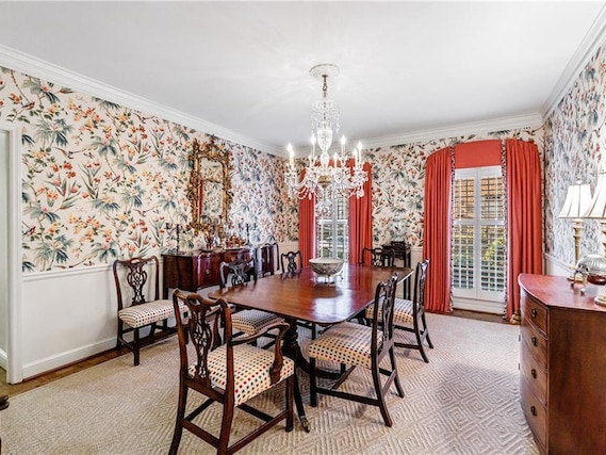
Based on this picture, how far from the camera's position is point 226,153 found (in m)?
4.48

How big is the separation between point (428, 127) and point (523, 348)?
320cm

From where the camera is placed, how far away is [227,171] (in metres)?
4.53

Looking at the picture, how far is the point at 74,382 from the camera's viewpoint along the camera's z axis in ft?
8.48

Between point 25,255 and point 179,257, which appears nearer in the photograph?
point 25,255

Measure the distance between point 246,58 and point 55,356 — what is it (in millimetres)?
3085

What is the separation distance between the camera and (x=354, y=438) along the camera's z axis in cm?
188

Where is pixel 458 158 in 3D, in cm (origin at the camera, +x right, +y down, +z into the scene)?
(218, -97, 429)

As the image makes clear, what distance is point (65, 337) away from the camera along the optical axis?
291 centimetres

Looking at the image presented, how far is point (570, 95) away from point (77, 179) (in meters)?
4.62

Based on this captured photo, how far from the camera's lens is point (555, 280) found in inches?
83.5

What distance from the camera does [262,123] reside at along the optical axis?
419 centimetres

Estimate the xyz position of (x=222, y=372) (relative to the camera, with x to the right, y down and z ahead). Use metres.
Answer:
(-0.44, 0.78, 1.69)

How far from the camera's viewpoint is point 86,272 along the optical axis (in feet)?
9.99

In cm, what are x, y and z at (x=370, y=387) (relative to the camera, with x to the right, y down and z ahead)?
(53, 125, 242)

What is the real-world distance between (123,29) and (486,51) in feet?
8.83

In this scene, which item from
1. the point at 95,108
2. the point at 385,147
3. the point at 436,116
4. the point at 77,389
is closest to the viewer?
the point at 77,389

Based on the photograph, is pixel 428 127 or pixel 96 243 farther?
pixel 428 127

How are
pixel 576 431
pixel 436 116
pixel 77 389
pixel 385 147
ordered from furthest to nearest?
1. pixel 385 147
2. pixel 436 116
3. pixel 77 389
4. pixel 576 431

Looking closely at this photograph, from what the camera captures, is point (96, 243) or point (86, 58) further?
point (96, 243)

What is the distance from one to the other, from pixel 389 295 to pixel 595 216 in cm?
119

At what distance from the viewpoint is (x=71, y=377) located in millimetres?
2656

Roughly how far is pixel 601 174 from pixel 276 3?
6.67 feet
